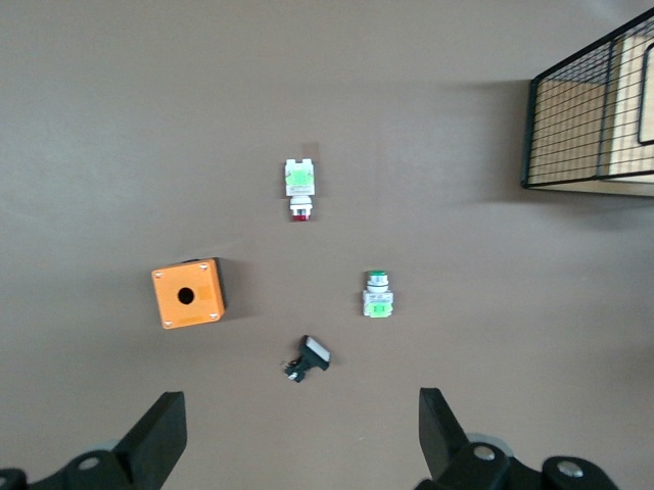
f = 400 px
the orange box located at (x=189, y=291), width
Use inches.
Approximately 3.2 in
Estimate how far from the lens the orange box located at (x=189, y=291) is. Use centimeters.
Approximately 50.4 cm
